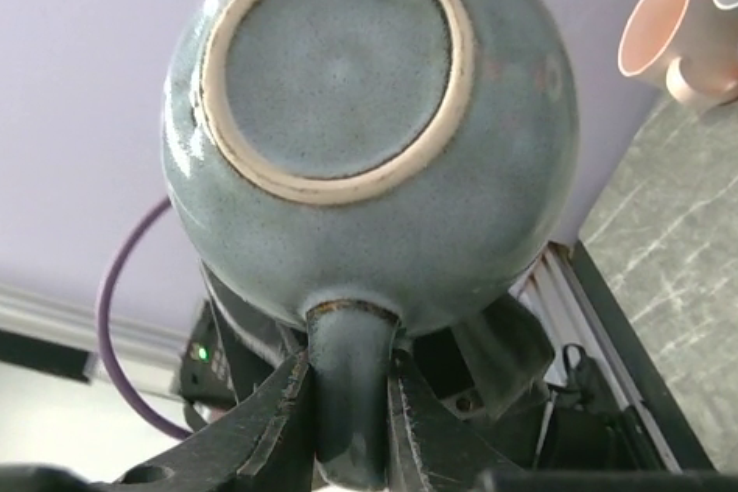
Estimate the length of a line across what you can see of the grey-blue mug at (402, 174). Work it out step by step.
Physical size ≈ 7.9 cm
Opposite edges: (219, 278), (571, 78)
Size in the image = √((571 - 219)² + (278 - 78)²) = 405 px
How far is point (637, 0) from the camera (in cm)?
59.8
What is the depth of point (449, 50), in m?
0.106
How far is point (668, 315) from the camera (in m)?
0.513
